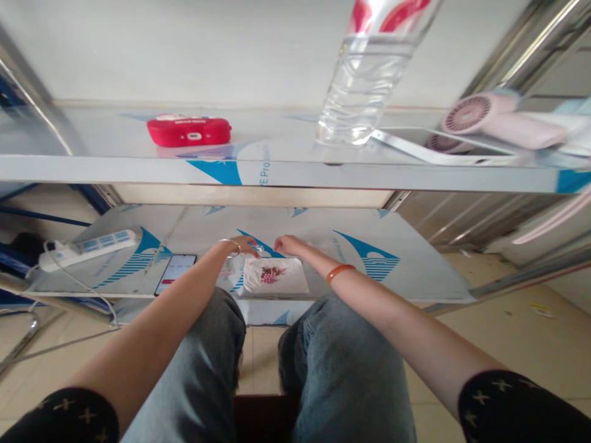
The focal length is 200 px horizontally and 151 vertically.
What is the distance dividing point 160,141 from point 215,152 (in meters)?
0.063

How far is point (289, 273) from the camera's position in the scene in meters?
0.567

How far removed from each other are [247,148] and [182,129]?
6.9cm

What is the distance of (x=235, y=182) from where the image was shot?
0.628 ft

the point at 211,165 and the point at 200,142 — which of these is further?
the point at 200,142

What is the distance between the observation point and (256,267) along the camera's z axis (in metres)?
0.557

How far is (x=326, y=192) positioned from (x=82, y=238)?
89.6cm

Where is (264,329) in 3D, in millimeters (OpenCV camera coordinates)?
(-140, 627, 837)

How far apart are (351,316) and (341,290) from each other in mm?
45

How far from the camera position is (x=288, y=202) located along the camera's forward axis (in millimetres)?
831

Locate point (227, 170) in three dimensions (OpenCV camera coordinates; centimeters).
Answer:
(-6.6, -6.5, 18.0)

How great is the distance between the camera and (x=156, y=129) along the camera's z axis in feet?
0.569

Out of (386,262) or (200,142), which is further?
(386,262)

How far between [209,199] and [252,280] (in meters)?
0.499

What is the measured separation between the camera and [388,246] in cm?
70.3

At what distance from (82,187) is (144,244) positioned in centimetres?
41.4

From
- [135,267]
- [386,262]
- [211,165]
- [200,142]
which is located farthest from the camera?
[386,262]

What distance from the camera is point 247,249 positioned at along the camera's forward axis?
45.7 centimetres

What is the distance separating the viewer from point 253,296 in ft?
1.612

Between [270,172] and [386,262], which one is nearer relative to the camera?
[270,172]

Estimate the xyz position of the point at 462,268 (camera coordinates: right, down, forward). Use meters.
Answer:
(0.971, 0.376, 1.408)

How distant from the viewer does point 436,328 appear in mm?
227

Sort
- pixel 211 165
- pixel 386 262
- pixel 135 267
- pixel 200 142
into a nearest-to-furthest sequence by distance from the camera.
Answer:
pixel 211 165
pixel 200 142
pixel 135 267
pixel 386 262
